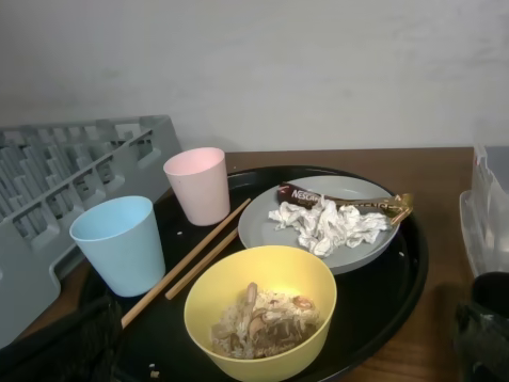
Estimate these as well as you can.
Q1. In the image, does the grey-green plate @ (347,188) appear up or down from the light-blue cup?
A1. up

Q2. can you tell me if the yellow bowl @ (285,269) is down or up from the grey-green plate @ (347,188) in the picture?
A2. down

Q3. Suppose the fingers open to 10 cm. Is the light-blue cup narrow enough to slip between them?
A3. yes

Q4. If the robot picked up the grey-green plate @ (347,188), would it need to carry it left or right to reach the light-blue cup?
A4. left

